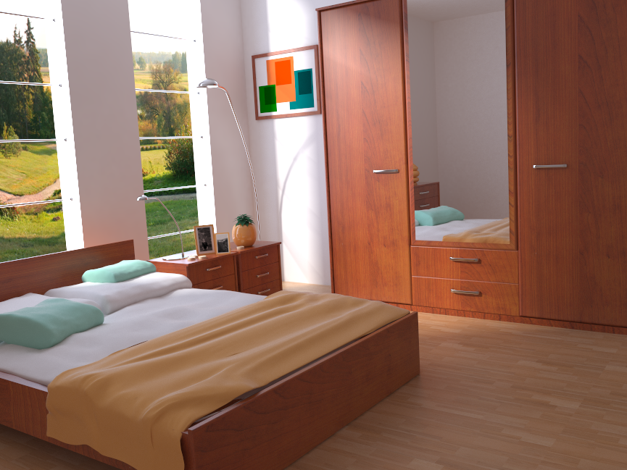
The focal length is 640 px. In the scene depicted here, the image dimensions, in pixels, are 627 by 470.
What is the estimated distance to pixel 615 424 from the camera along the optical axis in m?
2.38

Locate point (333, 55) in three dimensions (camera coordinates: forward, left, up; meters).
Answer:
(4.21, -0.13, 1.18)

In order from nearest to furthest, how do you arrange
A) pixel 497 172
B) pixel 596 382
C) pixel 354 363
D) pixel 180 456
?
pixel 180 456 → pixel 354 363 → pixel 596 382 → pixel 497 172

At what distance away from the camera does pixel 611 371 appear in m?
2.90

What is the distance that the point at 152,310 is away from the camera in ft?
10.7

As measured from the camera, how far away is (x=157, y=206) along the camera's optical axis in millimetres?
6679

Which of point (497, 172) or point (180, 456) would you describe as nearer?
point (180, 456)

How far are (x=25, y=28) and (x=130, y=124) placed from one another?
226 centimetres

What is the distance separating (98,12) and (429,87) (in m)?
2.16

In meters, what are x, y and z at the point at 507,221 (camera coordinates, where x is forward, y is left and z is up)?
(3.69, -1.11, 0.08)

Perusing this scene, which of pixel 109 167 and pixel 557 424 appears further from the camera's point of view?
pixel 109 167

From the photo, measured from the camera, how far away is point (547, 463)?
2119 mm

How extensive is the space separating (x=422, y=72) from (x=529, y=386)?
1.98 m

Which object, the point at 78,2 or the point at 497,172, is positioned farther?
the point at 78,2

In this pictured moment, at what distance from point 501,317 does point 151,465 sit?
2.47 m

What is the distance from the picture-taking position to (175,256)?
13.5 feet

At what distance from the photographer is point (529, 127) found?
3548mm

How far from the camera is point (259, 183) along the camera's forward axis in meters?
5.32

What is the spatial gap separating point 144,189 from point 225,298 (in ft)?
11.5

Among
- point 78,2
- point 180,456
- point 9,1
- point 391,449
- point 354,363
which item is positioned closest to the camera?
point 180,456

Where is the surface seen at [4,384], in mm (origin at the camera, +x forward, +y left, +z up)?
(2393, 1144, -553)

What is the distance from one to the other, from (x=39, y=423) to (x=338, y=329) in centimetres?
116

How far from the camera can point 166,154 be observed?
6.68m
